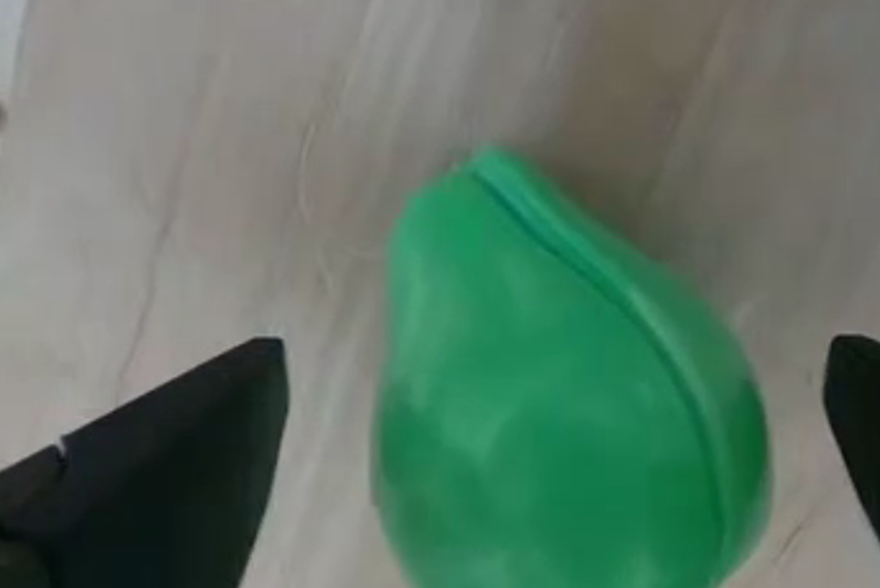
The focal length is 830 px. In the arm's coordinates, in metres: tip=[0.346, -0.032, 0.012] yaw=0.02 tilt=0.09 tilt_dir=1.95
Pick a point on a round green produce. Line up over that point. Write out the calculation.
Round green produce: at (575, 448)
Spot straight below the gripper: (565, 381)
Offset right in the picture: about 0.000 m
Offset up in the picture: about 0.002 m
Picture right, in the arm's axes = (cos(yaw), sin(yaw)) = (cos(0.02), sin(0.02)) = (1.000, 0.020)
Picture up, in the arm's axes = (-sin(yaw), cos(yaw)) = (-0.020, 1.000)
Move = offset right * picture right + offset up * picture up = 0.000 * (1.000, 0.020) + 0.002 * (-0.020, 1.000) = (0.000, 0.002) m
New position = tip + move = (0.346, -0.032) + (0.000, 0.002) = (0.346, -0.030) m
Distance to move = sqrt(0.000^2 + 0.002^2) = 0.002 m
Already lined up (within 0.02 m)? 0.002 < 0.02, so yes
